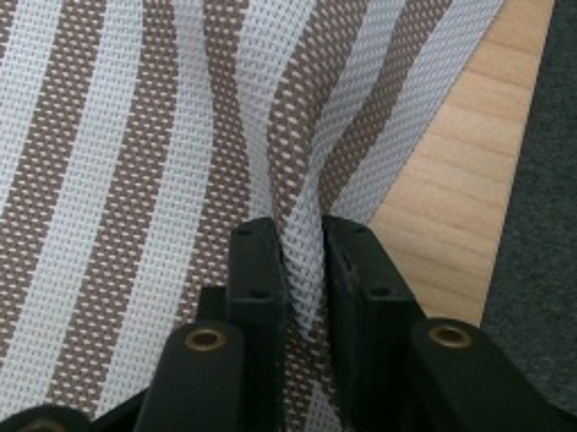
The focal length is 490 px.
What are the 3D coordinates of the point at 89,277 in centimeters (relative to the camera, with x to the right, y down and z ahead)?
(-4.7, 1.4, 11.2)

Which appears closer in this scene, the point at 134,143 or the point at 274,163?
the point at 274,163

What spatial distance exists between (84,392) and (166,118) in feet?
0.220

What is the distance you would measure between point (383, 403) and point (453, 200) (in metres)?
0.082

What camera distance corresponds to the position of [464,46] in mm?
140

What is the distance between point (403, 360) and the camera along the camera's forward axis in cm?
7.5

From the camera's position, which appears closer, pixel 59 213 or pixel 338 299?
pixel 338 299

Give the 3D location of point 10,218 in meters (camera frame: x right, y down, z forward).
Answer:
(-0.068, 0.001, 0.115)

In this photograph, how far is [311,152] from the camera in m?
0.094

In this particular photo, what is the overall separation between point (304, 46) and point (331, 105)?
0.016 meters

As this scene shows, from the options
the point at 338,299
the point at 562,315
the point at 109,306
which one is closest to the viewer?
the point at 338,299

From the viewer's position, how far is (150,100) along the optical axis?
0.405 feet

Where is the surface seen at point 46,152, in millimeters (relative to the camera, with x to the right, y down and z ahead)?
(-61, -16, 120)

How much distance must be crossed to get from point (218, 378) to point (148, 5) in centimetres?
9.9

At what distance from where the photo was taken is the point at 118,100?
124mm

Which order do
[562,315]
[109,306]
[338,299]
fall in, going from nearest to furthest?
[338,299] → [109,306] → [562,315]

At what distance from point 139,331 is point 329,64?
7.0cm

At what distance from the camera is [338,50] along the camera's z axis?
0.315 feet

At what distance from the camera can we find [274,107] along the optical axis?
0.300 feet

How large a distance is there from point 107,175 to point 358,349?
0.077m

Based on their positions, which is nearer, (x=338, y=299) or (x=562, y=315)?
(x=338, y=299)

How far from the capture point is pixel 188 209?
11.7 centimetres

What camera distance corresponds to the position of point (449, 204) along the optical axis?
0.472 ft
